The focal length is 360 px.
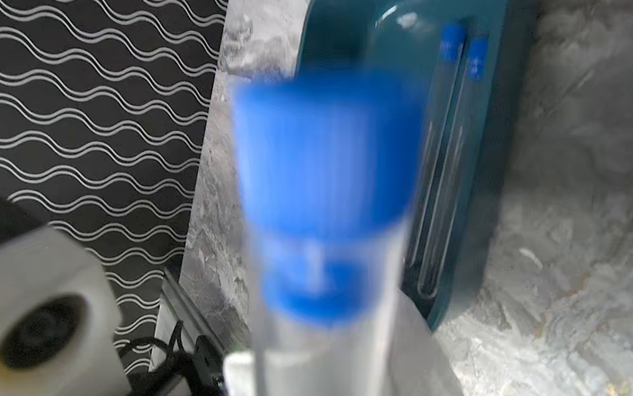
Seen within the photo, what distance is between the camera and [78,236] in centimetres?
57.8

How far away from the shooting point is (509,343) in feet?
0.70

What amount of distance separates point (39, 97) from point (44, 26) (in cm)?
9.1

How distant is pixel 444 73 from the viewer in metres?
0.26

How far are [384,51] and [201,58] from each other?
1.427ft

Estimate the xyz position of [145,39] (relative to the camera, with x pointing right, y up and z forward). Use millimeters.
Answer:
(-275, 236, 574)

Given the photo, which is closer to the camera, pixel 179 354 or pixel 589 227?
pixel 179 354

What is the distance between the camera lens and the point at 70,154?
548 millimetres

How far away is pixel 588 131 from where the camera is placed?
192 mm

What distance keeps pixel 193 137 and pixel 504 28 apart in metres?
0.58

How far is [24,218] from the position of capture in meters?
0.11

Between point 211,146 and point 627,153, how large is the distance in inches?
20.05

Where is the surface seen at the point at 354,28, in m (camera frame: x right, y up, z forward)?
(0.032, 0.133, 0.302)

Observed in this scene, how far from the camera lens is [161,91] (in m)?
0.60

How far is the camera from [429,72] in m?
0.27

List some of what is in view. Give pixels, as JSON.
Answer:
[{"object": "white tissue", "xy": [426, 379]}]

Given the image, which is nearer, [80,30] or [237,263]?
[237,263]

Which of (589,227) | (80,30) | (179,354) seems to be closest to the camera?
(179,354)
